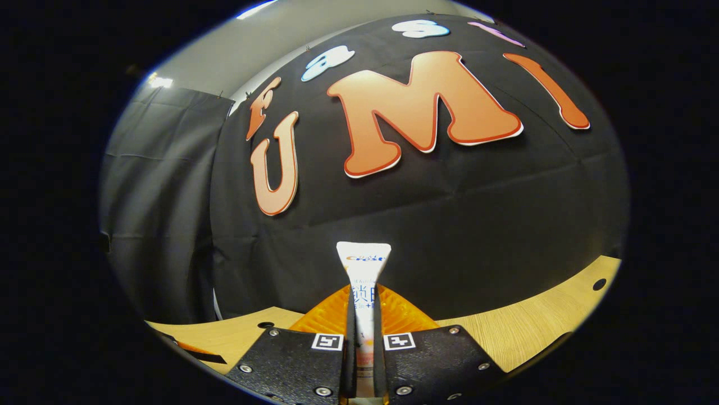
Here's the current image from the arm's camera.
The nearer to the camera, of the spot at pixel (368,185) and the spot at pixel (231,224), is the spot at pixel (368,185).
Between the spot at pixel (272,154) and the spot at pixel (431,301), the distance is 59cm.
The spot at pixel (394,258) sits 31cm from the camera.
